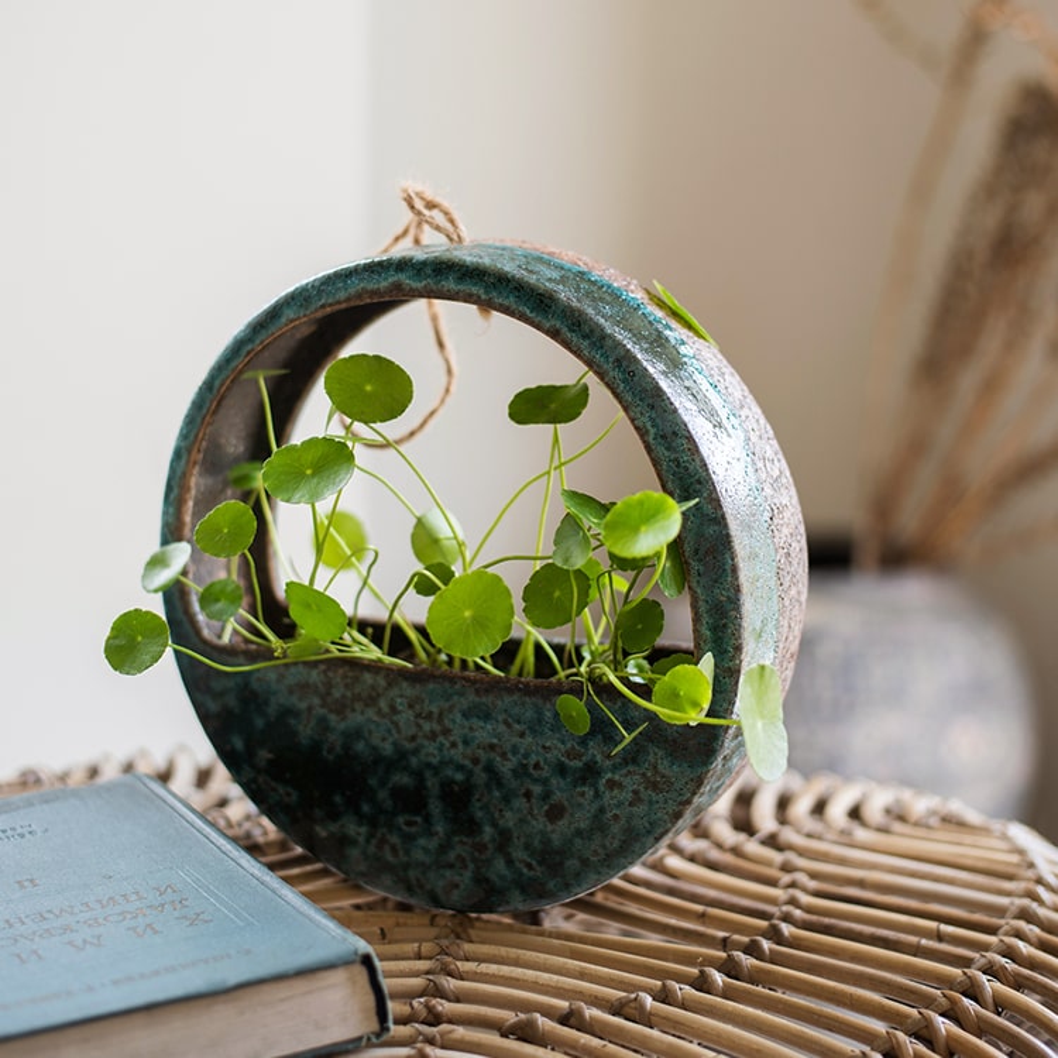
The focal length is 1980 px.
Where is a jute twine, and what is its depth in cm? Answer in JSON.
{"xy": [419, 234], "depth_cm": 65.0}
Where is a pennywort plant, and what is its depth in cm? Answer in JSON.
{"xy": [454, 573], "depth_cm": 62.0}
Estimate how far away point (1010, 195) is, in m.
1.332
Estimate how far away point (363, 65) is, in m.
1.221
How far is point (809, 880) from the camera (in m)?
0.644
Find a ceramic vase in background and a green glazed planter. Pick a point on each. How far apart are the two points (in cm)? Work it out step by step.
Ceramic vase in background: pixel (910, 687), depth: about 123.1 cm
Green glazed planter: pixel (484, 734), depth: about 57.6 cm
Difference in the image plane: about 25.3 cm
Depth difference = 123.1 - 57.6 = 65.5 cm
Distance = sqrt(difference in the image plane^2 + depth difference^2) = sqrt(25.3^2 + 65.5^2) = 70.2 cm
